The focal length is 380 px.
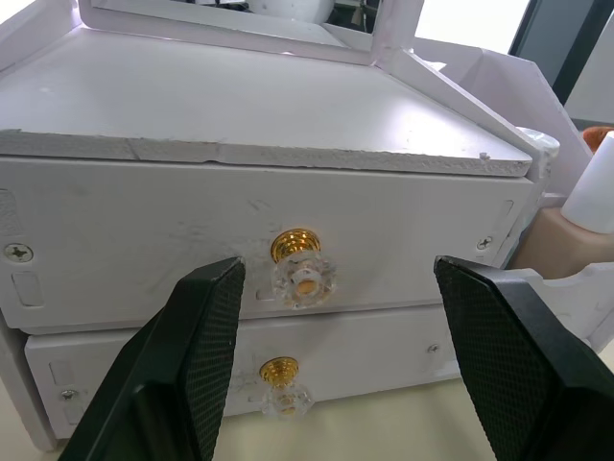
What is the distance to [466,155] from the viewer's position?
10.8 centimetres

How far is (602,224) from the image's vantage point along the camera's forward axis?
0.174 metres

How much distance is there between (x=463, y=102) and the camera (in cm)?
15.4

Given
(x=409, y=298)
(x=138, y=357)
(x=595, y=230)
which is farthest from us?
(x=595, y=230)

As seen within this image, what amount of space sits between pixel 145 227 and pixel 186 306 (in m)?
0.026

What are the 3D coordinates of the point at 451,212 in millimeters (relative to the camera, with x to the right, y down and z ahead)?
(44, -5, 114)

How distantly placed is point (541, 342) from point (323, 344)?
0.082 m

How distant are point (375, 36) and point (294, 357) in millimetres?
163

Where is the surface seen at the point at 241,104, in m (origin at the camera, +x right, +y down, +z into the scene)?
(-0.020, -0.038, 0.114)

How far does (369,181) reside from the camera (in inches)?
3.91

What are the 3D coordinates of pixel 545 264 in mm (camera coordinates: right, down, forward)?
(117, 18, 183)

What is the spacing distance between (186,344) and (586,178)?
18.5 cm

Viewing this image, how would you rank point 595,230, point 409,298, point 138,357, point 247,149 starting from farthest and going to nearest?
point 595,230 → point 409,298 → point 247,149 → point 138,357

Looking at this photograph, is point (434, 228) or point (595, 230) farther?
point (595, 230)

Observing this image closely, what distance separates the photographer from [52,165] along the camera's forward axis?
0.078 metres

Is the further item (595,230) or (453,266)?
(595,230)

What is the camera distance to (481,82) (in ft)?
0.877

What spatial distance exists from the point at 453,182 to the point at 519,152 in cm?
3.3

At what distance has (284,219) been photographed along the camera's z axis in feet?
0.325

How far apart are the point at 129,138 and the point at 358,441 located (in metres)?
0.146

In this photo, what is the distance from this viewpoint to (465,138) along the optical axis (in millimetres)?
124

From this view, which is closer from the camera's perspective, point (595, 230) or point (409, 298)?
point (409, 298)

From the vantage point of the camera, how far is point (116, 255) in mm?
91
